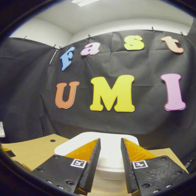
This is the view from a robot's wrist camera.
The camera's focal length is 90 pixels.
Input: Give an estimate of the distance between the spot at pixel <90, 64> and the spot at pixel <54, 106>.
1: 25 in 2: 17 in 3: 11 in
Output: 1
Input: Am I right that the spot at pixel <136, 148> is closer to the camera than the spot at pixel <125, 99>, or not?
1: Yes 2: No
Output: 1
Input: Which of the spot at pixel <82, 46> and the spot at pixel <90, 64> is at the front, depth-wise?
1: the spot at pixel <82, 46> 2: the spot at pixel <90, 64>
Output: 2
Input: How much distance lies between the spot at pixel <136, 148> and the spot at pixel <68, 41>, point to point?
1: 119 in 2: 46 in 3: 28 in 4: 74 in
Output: 4
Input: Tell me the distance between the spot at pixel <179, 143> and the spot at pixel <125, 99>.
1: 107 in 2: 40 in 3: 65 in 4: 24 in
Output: 4
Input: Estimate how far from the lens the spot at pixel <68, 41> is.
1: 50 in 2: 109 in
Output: 1
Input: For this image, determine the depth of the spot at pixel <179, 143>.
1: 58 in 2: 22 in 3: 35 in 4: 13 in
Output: 4
